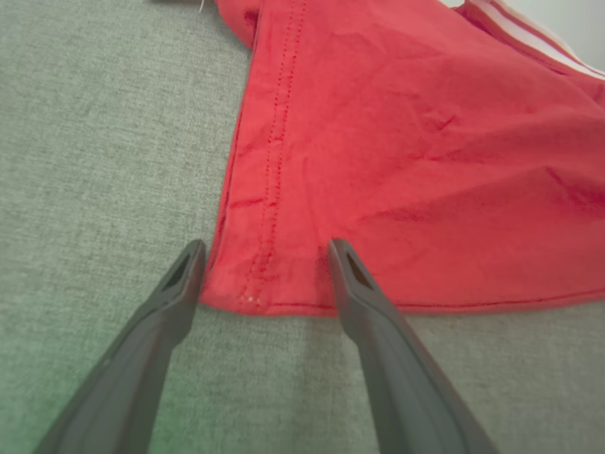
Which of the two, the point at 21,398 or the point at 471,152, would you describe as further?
the point at 471,152

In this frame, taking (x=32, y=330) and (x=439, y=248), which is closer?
(x=32, y=330)

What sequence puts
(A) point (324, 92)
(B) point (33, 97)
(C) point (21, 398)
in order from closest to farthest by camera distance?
(C) point (21, 398) < (B) point (33, 97) < (A) point (324, 92)

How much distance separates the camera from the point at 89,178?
3.76 inches

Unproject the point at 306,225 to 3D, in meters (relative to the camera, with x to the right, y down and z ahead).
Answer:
(0.001, 0.000, 0.116)

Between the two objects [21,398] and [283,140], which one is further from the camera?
[283,140]

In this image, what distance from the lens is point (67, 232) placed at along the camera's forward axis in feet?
0.28

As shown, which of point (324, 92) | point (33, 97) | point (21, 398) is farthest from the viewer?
point (324, 92)

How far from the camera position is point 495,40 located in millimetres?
195

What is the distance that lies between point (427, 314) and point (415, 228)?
1.37 inches

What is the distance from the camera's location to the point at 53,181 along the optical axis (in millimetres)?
91

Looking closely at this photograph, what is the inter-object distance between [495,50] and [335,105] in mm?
107

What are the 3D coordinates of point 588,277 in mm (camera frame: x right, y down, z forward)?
(133, 24, 151)

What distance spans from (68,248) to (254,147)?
75 millimetres

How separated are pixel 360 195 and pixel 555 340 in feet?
0.33

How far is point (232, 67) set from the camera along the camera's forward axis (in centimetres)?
14.5

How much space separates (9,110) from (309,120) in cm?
11.6

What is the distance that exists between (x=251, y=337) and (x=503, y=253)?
117mm

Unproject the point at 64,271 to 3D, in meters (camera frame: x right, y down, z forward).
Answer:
(-0.071, 0.013, 0.081)

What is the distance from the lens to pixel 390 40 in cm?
15.6

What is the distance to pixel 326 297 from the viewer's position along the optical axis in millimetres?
108

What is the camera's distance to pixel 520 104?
167mm

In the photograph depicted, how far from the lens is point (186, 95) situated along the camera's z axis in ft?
0.41
